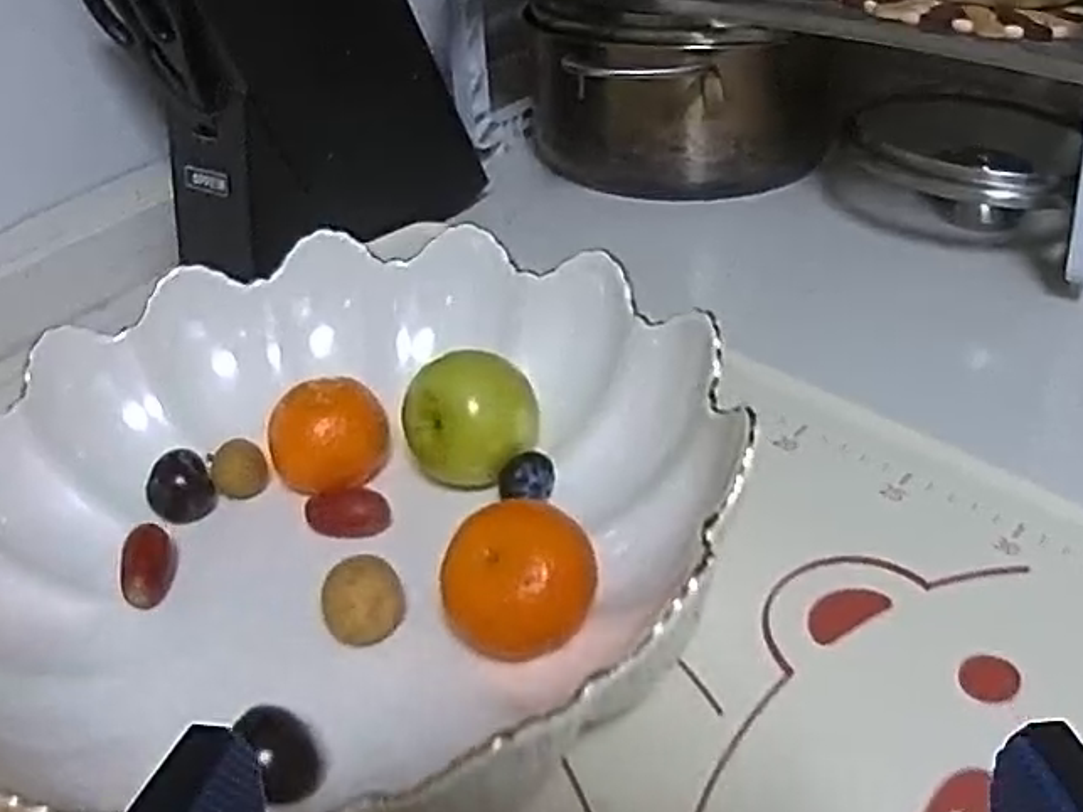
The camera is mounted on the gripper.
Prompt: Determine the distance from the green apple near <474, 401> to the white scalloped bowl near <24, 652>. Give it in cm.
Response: about 17.8 cm

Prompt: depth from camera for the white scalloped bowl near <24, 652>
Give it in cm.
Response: about 29.8 cm

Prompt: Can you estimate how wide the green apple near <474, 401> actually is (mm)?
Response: about 49 mm

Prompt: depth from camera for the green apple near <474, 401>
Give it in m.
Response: about 0.357 m

